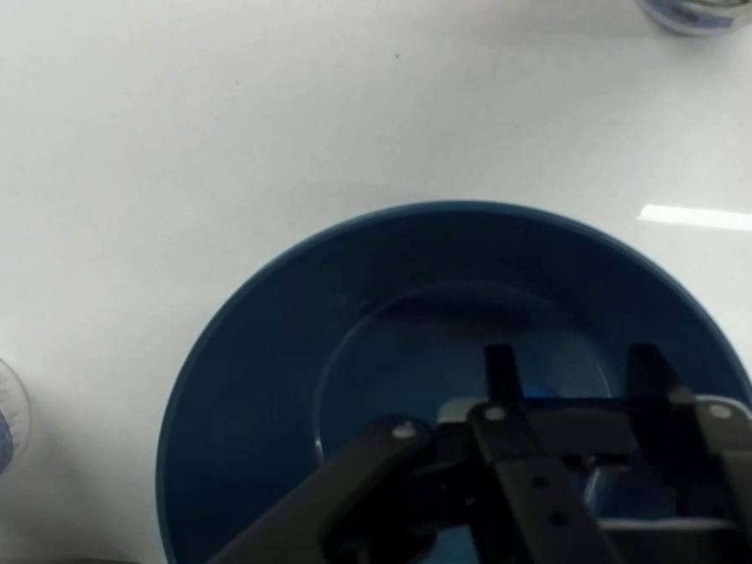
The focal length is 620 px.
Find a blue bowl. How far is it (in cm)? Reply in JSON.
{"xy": [345, 340], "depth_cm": 23.0}
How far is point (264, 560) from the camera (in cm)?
8.7
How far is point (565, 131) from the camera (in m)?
0.219
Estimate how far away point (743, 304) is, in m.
0.230
